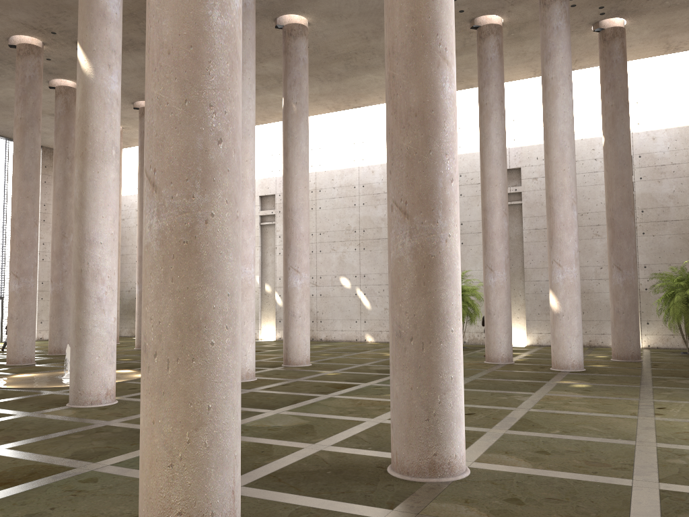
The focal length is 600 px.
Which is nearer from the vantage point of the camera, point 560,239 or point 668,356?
point 560,239

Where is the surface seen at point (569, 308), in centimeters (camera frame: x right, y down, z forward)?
(588, 131, 1558)

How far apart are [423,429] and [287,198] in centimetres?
1240

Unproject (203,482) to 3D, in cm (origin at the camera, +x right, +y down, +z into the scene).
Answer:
(-107, 169, 451)

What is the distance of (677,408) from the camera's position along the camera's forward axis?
10.0 meters

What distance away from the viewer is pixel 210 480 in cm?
455

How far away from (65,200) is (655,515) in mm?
22547

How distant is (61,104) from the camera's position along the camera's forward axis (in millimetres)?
22944

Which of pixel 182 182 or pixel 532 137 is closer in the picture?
pixel 182 182

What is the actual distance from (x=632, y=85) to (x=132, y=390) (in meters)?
21.0

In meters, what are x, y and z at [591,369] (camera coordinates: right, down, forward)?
(6.57, 2.94, 15.85)

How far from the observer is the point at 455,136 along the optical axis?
6.56 m

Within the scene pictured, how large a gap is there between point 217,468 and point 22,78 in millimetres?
18856

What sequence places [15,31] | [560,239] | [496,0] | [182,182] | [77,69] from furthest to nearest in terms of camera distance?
[15,31], [496,0], [560,239], [77,69], [182,182]

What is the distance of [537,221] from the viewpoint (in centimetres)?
2435

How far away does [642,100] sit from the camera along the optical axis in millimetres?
22874

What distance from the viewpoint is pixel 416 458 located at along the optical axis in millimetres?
6133

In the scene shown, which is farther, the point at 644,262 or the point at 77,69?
the point at 644,262

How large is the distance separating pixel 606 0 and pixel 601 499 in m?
16.2

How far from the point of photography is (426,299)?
6.22m

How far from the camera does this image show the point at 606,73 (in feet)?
61.0

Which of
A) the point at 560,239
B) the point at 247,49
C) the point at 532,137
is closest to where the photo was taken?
the point at 247,49

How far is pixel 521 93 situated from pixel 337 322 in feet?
42.6
